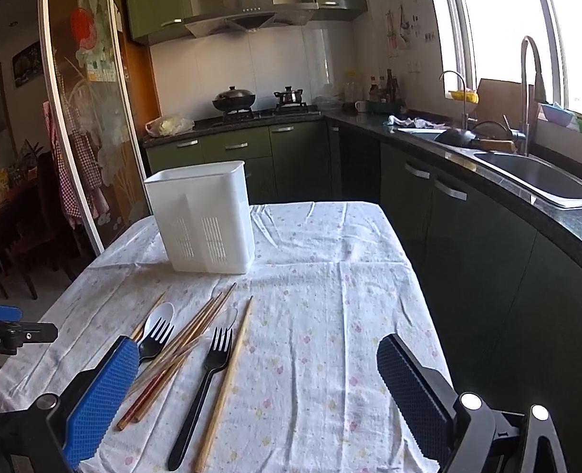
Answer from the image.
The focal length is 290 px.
What's the depth to pixel x=106, y=81?
(A) 131 centimetres
(B) 39 centimetres
(C) 71 centimetres
Answer:
A
What's the depth to pixel x=185, y=100?
(A) 113 centimetres
(B) 31 centimetres
(C) 59 centimetres
(D) 218 centimetres
Answer:
D
What's the depth to pixel x=40, y=119?
(A) 24 centimetres
(B) 48 centimetres
(C) 95 centimetres
(D) 191 centimetres
Answer:
D
What's the depth to pixel x=394, y=127?
(A) 118 centimetres
(B) 78 centimetres
Answer:
A
What's the depth to pixel x=485, y=150?
(A) 40 centimetres
(B) 77 centimetres
Answer:
B
What's the depth to pixel x=316, y=266?
(A) 20 centimetres
(B) 90 centimetres
(C) 42 centimetres
(D) 9 centimetres
Answer:
C
